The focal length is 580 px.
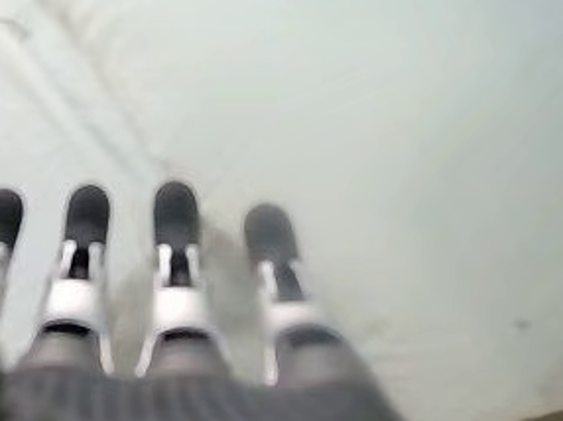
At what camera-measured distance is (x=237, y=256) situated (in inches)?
18.13

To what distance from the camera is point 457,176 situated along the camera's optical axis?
36.4 centimetres

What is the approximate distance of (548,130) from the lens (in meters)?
0.358

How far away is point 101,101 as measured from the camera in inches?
20.71

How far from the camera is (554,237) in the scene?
371 mm

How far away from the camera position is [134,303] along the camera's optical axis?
1.498ft

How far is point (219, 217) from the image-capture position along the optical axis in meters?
0.436

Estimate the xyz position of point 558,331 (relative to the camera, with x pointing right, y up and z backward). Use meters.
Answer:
(0.145, -0.065, -0.392)

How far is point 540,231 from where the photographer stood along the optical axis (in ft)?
1.212

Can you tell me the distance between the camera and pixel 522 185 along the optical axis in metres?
0.363
